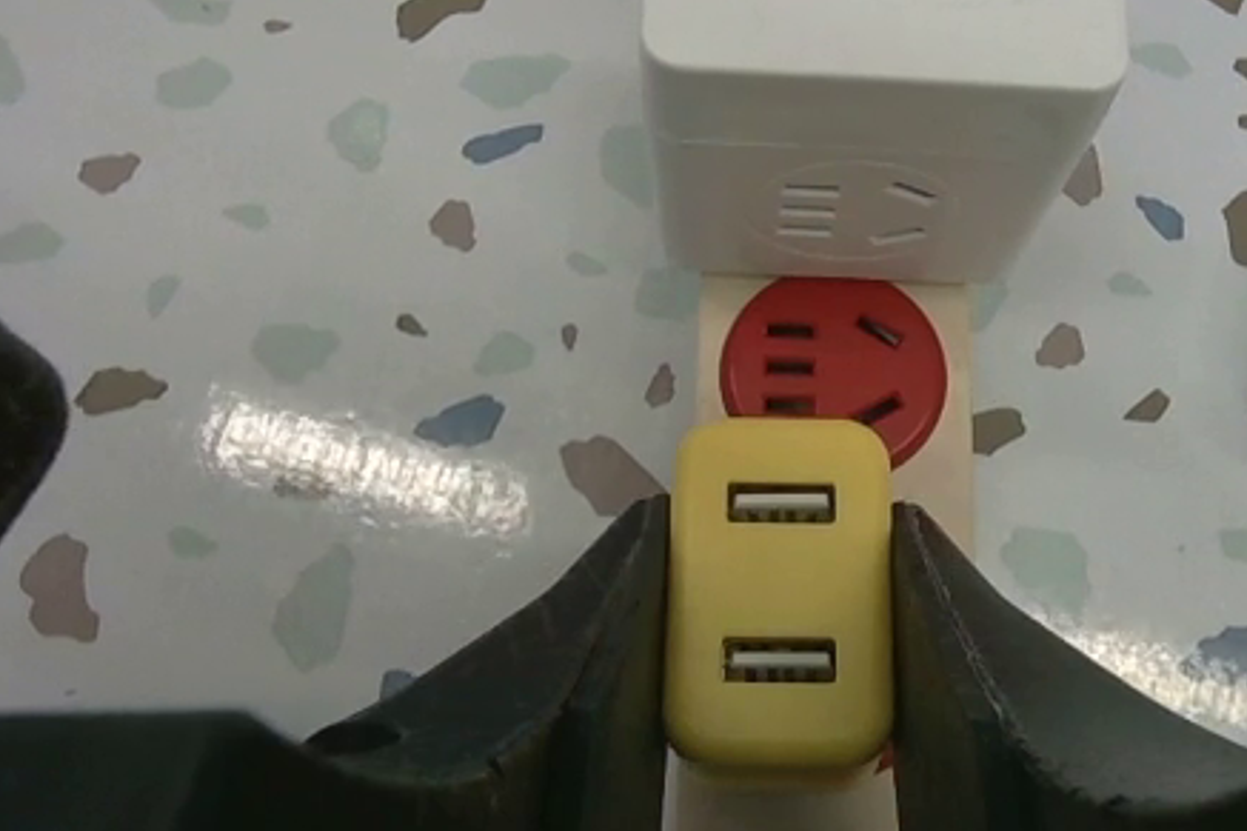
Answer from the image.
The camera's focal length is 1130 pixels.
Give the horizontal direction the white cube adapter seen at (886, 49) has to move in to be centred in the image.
left

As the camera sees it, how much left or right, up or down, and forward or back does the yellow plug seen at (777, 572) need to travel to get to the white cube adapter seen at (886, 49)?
right 0.013 m, up 0.061 m, forward 0.001 m

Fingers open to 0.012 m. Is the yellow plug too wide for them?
yep

